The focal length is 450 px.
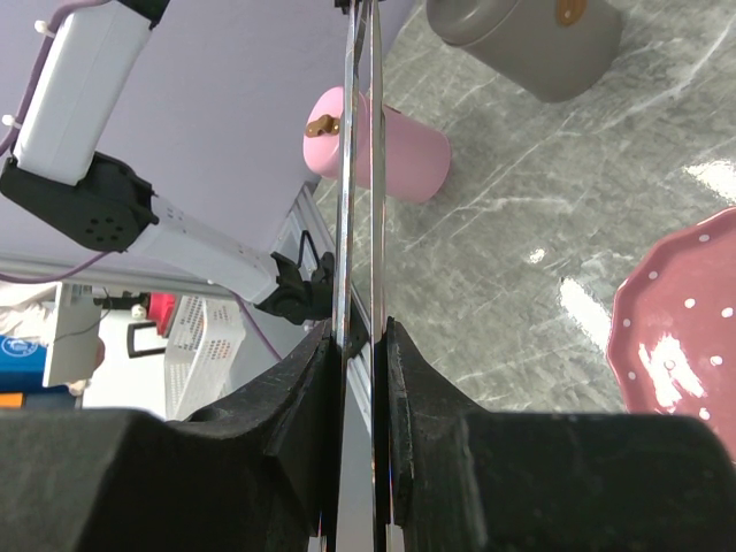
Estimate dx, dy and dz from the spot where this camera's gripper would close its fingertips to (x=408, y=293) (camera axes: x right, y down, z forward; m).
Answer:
(0.050, 0.010, 0.475)

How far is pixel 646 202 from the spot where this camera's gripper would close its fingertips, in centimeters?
35.0

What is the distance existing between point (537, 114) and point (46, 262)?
0.85m

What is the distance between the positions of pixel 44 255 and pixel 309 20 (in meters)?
0.63

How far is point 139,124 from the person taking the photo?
731mm

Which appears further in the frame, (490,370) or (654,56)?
(490,370)

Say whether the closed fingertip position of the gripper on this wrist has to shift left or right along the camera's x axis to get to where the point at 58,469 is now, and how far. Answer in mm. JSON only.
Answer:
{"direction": "left", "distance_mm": 17}

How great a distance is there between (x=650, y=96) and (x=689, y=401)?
264 millimetres

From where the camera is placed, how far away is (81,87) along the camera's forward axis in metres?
0.38

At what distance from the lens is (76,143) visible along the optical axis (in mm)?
408

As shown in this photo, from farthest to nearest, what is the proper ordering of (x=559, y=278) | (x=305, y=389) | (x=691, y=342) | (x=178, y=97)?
(x=178, y=97), (x=559, y=278), (x=691, y=342), (x=305, y=389)

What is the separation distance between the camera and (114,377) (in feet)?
6.69

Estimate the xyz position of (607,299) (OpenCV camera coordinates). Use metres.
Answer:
(0.209, 0.024, 0.406)

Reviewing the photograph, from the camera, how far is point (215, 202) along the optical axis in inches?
34.72

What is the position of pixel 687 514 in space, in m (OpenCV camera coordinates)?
(0.021, 0.016, 0.030)

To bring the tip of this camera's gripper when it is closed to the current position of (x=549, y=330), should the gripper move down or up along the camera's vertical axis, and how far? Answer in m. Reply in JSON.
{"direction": "down", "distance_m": 0.038}

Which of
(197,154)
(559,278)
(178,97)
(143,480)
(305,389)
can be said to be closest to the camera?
(143,480)

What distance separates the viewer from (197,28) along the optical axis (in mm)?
667

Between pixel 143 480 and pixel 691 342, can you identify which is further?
pixel 691 342

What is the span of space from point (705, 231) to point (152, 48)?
73.3 centimetres

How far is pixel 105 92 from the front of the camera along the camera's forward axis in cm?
38.9

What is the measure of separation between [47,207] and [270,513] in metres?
0.48

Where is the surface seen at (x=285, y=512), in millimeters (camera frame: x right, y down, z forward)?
(-15, 40, 76)

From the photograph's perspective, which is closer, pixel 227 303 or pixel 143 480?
pixel 143 480

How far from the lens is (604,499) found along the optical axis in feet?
0.10

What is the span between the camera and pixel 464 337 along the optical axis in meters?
0.53

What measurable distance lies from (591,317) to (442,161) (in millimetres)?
281
